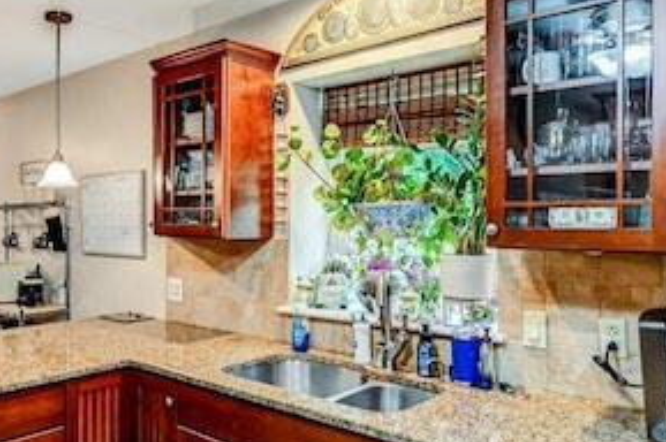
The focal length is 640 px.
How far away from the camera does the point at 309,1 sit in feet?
9.24

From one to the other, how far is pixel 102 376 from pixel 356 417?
1033 millimetres

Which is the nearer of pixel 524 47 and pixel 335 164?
pixel 524 47

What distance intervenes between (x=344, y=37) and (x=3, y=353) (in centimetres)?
187

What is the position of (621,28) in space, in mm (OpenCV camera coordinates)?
(705, -481, 1767)

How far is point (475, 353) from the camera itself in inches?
86.2

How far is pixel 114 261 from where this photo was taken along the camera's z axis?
370cm

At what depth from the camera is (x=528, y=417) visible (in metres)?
1.87

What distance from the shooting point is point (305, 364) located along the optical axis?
253 cm

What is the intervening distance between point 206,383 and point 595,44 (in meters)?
1.52

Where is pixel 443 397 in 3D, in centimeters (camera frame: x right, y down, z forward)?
(33, 56, 206)

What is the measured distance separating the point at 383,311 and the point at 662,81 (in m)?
1.13

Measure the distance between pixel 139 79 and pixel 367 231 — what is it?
1731mm

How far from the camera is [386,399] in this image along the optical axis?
2242 mm

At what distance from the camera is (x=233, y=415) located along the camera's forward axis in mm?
2011

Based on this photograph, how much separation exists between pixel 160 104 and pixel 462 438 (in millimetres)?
2040

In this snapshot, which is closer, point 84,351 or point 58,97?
point 84,351

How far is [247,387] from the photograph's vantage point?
2009mm

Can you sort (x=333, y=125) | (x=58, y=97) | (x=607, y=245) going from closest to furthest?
(x=607, y=245) → (x=333, y=125) → (x=58, y=97)

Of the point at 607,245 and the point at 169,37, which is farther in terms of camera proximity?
the point at 169,37

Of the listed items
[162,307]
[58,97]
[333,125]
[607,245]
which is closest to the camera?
[607,245]

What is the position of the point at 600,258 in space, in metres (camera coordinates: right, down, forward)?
(0.79, 0.12, 2.08)

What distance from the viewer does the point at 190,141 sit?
9.34ft
